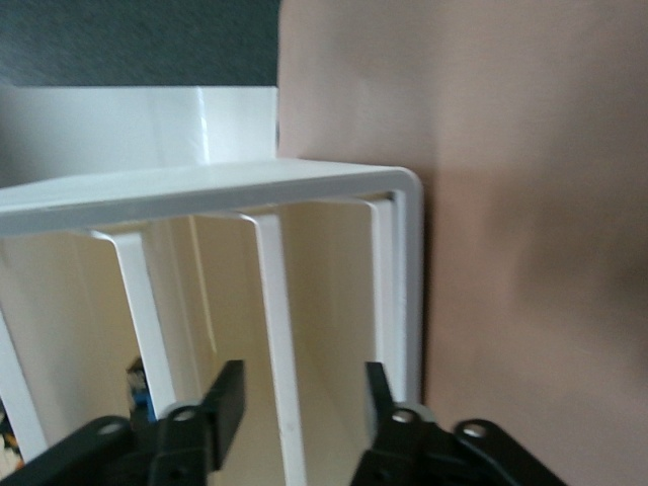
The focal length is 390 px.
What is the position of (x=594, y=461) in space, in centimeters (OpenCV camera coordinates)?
(9.5, 7.6, 13.9)

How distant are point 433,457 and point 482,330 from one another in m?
0.101

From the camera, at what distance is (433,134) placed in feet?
0.707

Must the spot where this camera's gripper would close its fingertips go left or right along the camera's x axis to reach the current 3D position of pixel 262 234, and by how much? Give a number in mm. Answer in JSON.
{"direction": "left", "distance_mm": 23}

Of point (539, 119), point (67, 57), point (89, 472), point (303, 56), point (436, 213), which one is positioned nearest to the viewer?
point (89, 472)

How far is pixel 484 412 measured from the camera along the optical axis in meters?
0.198

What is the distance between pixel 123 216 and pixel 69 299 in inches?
3.29

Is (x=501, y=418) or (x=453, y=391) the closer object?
(x=501, y=418)

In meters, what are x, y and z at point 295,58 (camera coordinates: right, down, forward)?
(-0.040, -0.236, 0.487)

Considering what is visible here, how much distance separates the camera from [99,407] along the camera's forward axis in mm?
243

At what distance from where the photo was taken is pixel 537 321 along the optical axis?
0.518 feet

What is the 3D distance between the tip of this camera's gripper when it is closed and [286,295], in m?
0.060

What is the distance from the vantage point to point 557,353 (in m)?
0.150

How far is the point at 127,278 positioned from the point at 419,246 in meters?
0.158

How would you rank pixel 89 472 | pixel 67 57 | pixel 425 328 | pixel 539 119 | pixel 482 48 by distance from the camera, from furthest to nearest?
pixel 67 57
pixel 425 328
pixel 482 48
pixel 539 119
pixel 89 472

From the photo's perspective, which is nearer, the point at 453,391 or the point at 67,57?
the point at 453,391

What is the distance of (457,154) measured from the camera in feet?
0.647

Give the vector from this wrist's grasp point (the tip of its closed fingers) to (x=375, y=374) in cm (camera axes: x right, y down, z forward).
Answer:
(2.8, -1.4, -1.7)

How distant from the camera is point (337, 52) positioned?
0.344 m

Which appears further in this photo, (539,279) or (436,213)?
(436,213)

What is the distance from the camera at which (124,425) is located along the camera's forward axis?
10.8cm

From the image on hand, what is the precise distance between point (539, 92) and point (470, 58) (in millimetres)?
47

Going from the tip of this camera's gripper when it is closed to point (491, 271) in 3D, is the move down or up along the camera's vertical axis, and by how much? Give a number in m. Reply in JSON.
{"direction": "up", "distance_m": 0.051}

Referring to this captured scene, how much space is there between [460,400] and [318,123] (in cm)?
31.2

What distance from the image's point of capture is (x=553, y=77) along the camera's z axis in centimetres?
13.9

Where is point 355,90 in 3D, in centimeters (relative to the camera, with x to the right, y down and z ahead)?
(2.3, -12.6, 31.3)

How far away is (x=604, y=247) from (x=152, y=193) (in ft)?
0.612
